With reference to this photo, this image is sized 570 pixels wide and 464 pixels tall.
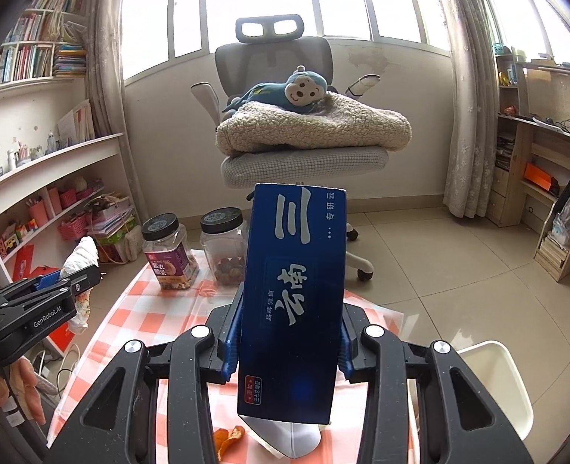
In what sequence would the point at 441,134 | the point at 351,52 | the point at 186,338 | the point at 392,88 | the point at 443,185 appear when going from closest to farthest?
the point at 186,338
the point at 351,52
the point at 392,88
the point at 441,134
the point at 443,185

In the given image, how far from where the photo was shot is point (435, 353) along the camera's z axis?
0.060 metres

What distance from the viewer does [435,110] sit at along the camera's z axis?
1059 mm

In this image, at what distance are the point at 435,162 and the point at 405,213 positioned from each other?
41.2 cm

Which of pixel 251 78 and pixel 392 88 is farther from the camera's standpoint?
pixel 392 88

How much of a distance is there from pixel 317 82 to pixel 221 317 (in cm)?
61.4

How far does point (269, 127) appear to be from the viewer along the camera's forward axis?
50.7 cm

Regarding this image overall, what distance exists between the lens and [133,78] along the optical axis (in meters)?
0.969

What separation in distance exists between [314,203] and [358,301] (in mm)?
404

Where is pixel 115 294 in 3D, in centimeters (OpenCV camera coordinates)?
(-85.1, 31.2, 89.9)

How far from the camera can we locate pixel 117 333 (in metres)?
0.377

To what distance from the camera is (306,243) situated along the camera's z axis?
8.9cm

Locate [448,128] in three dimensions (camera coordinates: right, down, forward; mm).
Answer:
(1054, -666, 1099)

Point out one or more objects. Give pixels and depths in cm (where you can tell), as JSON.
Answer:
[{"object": "white bin", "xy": [513, 391]}, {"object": "tall blue carton", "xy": [294, 301], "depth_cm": 8.6}]

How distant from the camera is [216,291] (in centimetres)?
49.0

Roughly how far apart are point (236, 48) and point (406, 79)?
3.157 feet

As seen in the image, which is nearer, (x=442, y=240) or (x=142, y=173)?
(x=442, y=240)

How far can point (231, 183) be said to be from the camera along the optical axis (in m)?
0.548
